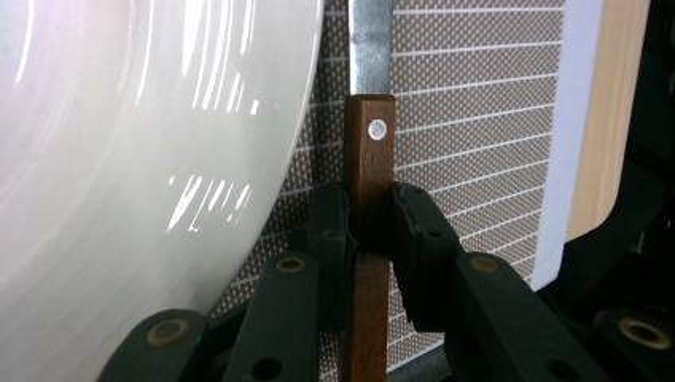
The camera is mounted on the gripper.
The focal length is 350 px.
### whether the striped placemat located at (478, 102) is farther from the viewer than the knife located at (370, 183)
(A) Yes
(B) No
A

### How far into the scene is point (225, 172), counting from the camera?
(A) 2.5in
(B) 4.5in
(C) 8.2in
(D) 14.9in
A

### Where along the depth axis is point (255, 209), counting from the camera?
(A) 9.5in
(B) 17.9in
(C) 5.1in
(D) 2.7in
D

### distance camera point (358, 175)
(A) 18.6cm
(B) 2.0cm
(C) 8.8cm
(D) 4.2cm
C

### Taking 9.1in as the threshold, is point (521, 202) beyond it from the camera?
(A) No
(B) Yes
A

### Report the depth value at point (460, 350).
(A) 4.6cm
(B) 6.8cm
B

